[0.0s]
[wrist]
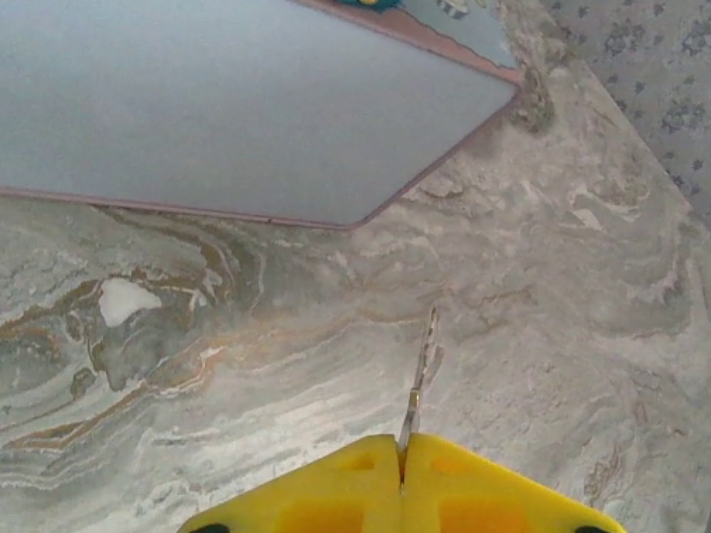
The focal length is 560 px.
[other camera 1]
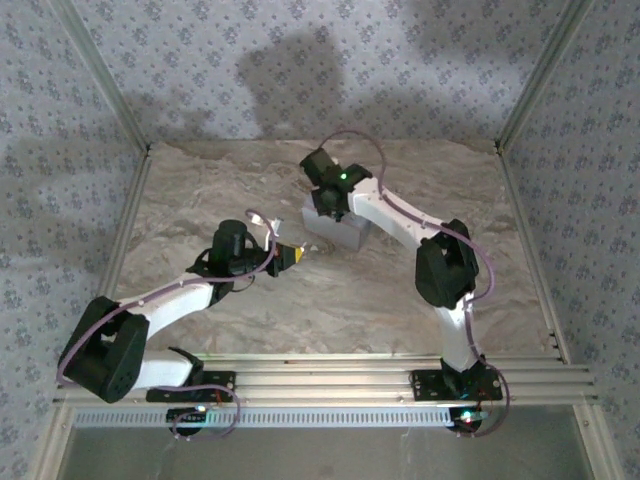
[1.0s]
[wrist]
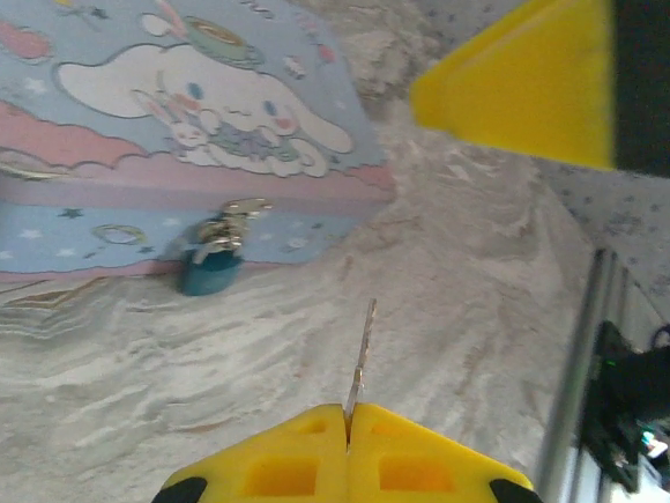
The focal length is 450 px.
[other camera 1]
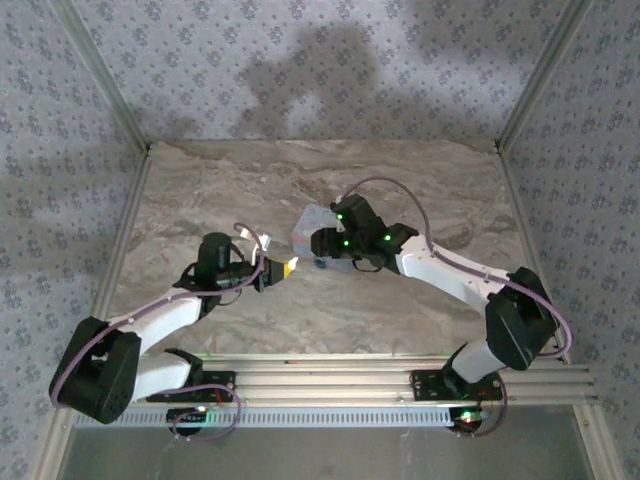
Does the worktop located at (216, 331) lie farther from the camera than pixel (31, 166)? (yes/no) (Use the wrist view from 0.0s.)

Yes

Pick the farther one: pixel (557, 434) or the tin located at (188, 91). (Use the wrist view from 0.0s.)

Pixel (557, 434)

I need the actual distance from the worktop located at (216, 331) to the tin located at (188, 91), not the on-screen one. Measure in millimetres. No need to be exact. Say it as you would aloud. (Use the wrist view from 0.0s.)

Ninety-seven millimetres

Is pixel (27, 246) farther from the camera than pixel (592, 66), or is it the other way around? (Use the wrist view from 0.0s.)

Pixel (592, 66)

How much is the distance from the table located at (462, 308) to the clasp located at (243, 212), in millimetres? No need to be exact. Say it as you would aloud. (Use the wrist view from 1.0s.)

Two hundred thirty-one millimetres

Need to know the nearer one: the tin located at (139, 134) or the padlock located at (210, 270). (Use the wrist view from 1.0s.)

The tin

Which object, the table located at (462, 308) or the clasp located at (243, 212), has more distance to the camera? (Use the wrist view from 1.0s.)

The table

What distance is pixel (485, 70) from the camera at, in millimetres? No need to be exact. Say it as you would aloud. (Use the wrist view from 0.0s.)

One hundred eighty-four millimetres

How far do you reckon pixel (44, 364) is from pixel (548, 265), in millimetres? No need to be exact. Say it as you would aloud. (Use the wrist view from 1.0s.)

Four hundred ninety-one millimetres

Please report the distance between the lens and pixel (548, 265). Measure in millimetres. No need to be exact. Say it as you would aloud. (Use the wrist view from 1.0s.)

Five hundred ten millimetres

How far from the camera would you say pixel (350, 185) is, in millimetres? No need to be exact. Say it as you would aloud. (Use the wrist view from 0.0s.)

Two hundred forty-one millimetres

